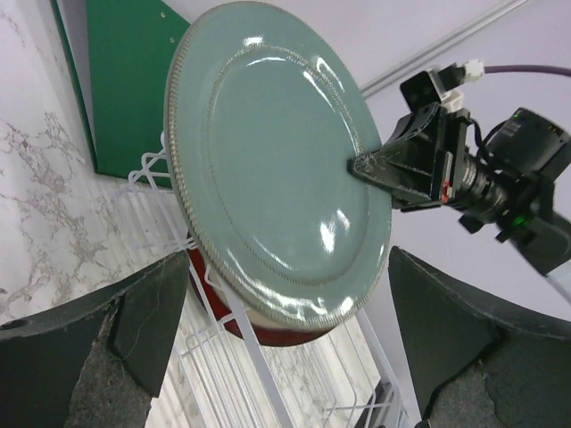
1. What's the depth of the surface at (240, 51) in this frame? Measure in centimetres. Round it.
21 cm.
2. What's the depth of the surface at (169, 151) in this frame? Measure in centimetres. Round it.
16 cm.
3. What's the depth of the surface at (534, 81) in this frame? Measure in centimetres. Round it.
81 cm.
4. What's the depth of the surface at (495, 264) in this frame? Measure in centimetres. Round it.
81 cm.
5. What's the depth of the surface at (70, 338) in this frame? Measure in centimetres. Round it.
7 cm.
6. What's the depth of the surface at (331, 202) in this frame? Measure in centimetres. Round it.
27 cm.
